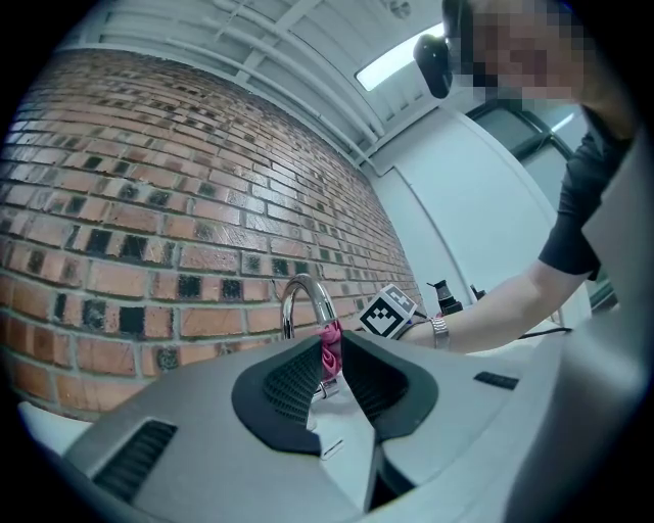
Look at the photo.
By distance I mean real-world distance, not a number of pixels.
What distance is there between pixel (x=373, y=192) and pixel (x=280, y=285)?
roughly 163.4 cm
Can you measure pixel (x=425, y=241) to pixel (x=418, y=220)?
roughly 23.0 cm
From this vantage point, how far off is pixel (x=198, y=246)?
roughly 25.2 cm
